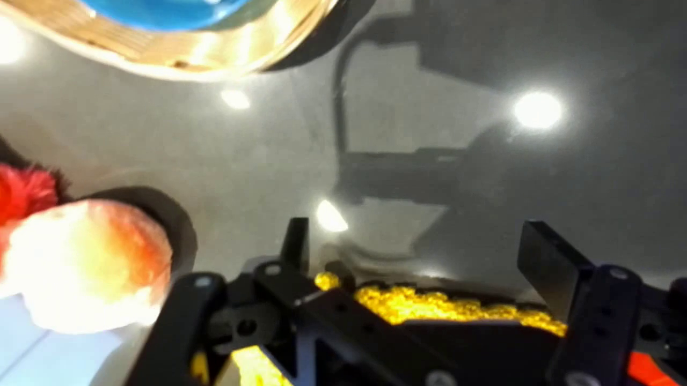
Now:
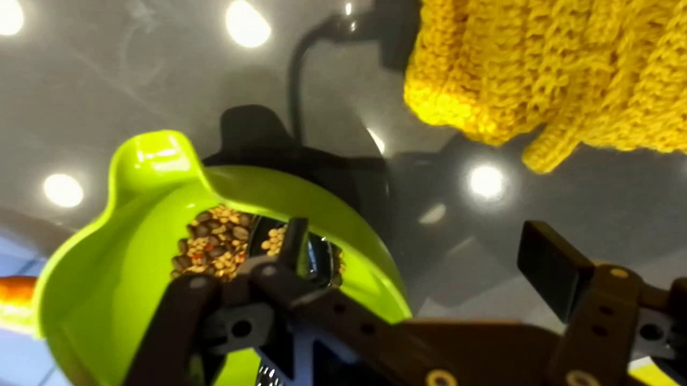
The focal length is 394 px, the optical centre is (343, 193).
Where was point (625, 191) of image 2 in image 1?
out of view
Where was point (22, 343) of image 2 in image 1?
out of view
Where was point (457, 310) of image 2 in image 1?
out of view
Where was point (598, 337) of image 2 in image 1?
on the gripper
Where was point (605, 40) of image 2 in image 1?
out of view
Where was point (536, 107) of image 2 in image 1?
out of view
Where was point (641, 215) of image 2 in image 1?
out of view
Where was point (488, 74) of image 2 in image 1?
out of view
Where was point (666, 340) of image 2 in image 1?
on the gripper
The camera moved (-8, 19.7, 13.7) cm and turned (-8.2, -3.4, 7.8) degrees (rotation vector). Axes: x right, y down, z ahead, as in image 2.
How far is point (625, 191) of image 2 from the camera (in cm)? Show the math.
Match in image 1: out of view, so can't triangulate
Estimated depth ≈ 25.0 cm
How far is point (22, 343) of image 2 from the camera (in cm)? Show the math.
Match in image 1: out of view, so can't triangulate
Estimated depth ≈ 33.6 cm
